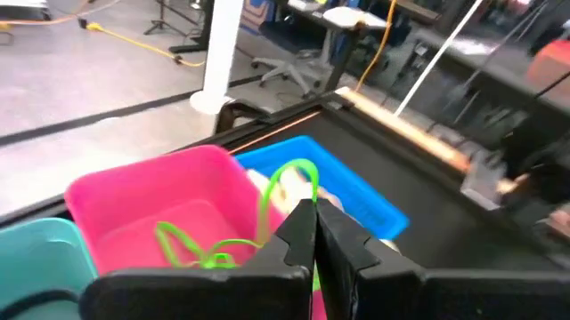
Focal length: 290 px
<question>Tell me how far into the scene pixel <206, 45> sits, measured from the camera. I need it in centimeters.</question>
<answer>About 269.1cm</answer>
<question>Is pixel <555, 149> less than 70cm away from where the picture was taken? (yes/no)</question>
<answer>Yes</answer>
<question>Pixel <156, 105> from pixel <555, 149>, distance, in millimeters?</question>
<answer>About 1861mm</answer>
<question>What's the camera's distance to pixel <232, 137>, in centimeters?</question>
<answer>About 37.9cm</answer>
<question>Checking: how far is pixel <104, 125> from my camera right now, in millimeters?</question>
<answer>About 1513mm</answer>
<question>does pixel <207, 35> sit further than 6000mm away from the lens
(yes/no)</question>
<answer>No</answer>
